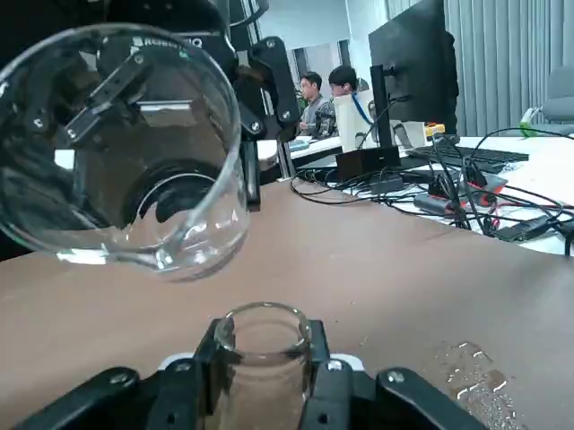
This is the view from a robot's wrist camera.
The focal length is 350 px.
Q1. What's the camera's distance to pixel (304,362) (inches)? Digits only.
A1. 4.8

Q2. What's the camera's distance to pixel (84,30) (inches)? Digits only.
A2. 7.2

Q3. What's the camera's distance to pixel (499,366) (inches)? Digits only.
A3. 12.1

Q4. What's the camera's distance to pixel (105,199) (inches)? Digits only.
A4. 7.7

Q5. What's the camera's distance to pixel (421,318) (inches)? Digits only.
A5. 15.4

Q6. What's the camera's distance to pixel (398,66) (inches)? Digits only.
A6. 42.9

